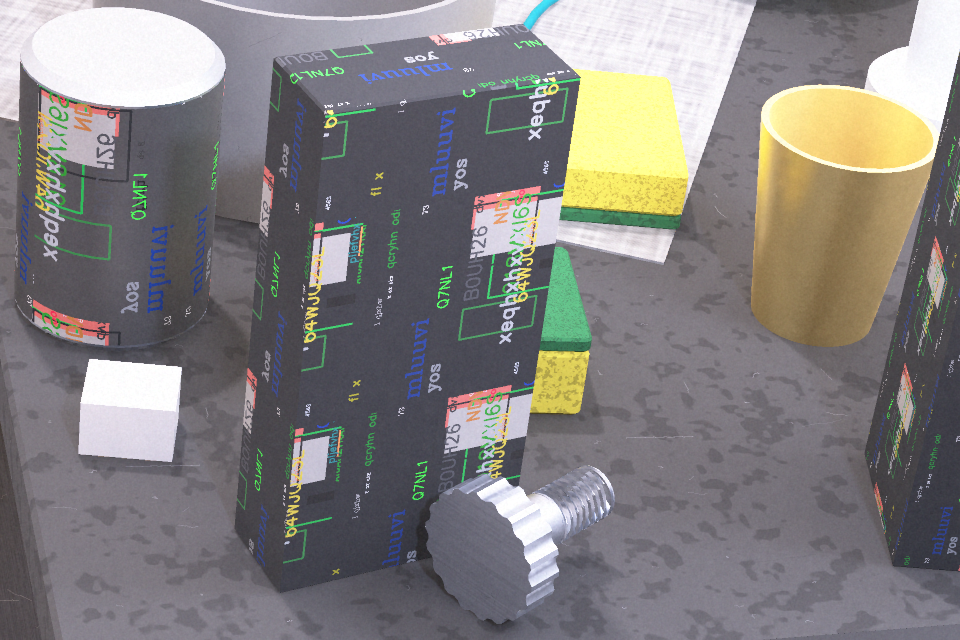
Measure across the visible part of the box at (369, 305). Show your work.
Real size ≈ 9.6 cm
Endpoints: (254, 296), (543, 320)
Size in pixels = √((543 − 254)² + (320 − 296)²) = 290 px
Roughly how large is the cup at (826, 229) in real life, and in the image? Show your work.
Real size ≈ 10.4 cm
Endpoints: (801, 343), (858, 88)
Size in pixels = √((858 − 801)² + (343 − 88)²) = 261 px
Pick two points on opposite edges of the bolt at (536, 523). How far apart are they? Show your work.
Real size ≈ 6.7 cm
Endpoints: (440, 576), (610, 484)
Size in pixels = √((610 − 440)² + (576 − 484)²) = 193 px
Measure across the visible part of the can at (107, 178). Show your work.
Real size ≈ 7.3 cm
Endpoints: (17, 176), (217, 181)
Size in pixels = √((217 − 17)² + (181 − 176)²) = 200 px
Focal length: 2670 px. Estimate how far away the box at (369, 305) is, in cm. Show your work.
Depth = focal length × real size ÷ size in pixels = 2670 × 9.6 ÷ 290 = 88.4 cm
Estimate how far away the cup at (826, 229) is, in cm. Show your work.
Depth = focal length × real size ÷ size in pixels = 2670 × 10.4 ÷ 261 = 106.4 cm
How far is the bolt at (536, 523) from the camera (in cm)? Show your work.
Depth = focal length × real size ÷ size in pixels = 2670 × 6.7 ÷ 193 = 92.7 cm
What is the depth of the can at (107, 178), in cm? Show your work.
Depth = focal length × real size ÷ size in pixels = 2670 × 7.3 ÷ 200 = 97.5 cm
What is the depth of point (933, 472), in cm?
91.8
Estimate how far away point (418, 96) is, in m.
0.806
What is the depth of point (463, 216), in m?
0.838
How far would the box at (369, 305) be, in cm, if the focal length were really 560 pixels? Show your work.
Depth = focal length × real size ÷ size in pixels = 560 × 9.6 ÷ 290 = 18.5 cm
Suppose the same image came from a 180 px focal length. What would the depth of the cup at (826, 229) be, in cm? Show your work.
Depth = focal length × real size ÷ size in pixels = 180 × 10.4 ÷ 261 = 7.2 cm
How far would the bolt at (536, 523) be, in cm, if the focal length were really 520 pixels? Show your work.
Depth = focal length × real size ÷ size in pixels = 520 × 6.7 ÷ 193 = 18.1 cm
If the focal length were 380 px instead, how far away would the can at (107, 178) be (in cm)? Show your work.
Depth = focal length × real size ÷ size in pixels = 380 × 7.3 ÷ 200 = 13.9 cm
